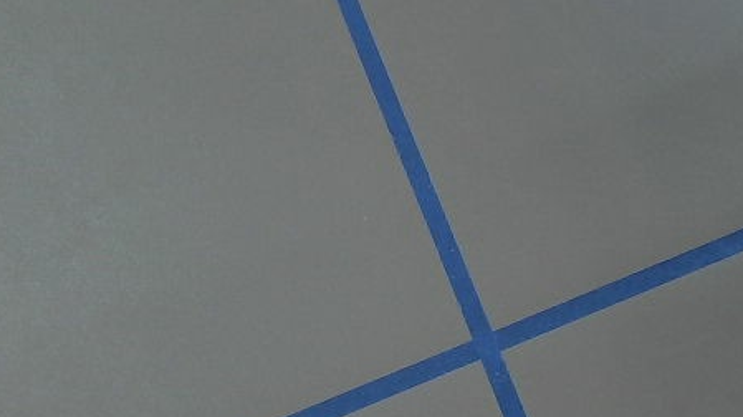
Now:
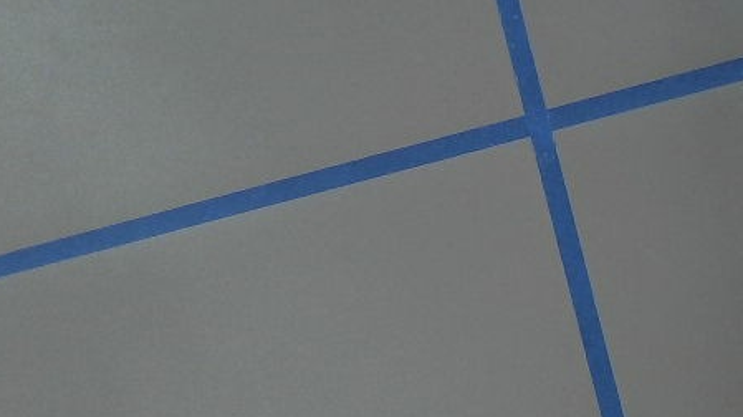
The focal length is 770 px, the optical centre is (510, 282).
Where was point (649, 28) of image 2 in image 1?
[578, 244]
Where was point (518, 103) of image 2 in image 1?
[465, 329]
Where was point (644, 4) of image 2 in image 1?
[570, 222]
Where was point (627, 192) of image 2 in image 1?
[582, 400]
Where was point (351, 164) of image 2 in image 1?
[311, 409]
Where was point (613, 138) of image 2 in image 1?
[559, 350]
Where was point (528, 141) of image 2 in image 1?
[479, 364]
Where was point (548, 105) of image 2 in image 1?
[493, 327]
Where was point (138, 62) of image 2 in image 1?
[103, 338]
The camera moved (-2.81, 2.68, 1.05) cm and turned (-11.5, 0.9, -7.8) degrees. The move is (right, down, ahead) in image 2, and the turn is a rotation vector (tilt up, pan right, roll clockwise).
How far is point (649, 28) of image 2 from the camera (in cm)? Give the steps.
In image 1: (578, 244)
Lens distortion: small
With the camera's turn undone = (578, 244) rotated by (11.5, -0.9, 7.8) degrees = (583, 95)
Disparity in y = 95 - 28 = 67 px
Pixels from centre = 95 - 282 = -187 px
Depth = (focal length * move down - pixels from centre * move ahead) / disparity = (770 * 2.68 - (-187) * 1.05) / 67 = (2063.6 - (-196.35)) / 67 = 2259.95 / 67 = 33.7 cm
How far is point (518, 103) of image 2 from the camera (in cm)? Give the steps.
In image 1: (465, 329)
Lens distortion: small
With the camera's turn undone = (465, 329) rotated by (11.5, -0.9, 7.8) degrees = (457, 167)
Disparity in y = 167 - 103 = 64 px
Pixels from centre = 167 - 282 = -115 px
Depth = (focal length * move down - pixels from centre * move ahead) / disparity = (770 * 2.68 - (-115) * 1.05) / 64 = (2063.6 - (-120.75)) / 64 = 2184.35 / 64 = 34.1 cm
